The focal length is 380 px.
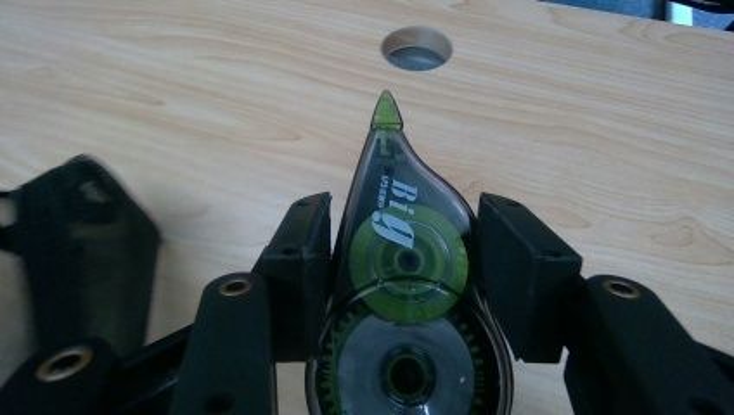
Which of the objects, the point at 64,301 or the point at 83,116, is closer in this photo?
the point at 64,301

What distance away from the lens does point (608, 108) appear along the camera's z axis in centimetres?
22.8

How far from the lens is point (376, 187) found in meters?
0.09

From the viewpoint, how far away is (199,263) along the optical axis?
0.18m

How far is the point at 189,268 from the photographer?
0.599 feet

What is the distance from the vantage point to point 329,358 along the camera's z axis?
0.260 feet

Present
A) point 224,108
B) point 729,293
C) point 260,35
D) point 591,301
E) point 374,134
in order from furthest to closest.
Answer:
1. point 260,35
2. point 224,108
3. point 729,293
4. point 374,134
5. point 591,301

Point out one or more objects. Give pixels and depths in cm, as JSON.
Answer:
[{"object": "wooden table", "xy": [418, 47], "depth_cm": 27.6}]

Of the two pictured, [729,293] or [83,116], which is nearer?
[729,293]

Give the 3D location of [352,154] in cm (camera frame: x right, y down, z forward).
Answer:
(-0.8, -3.0, 21.6)

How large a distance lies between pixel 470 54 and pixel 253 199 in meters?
0.17

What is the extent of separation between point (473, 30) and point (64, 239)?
0.27 m

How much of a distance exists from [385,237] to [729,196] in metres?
0.21

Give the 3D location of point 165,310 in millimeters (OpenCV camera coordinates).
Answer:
(-92, 48, 172)

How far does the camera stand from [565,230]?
0.610ft

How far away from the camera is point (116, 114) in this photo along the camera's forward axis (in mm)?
240

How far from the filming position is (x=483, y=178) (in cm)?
20.4
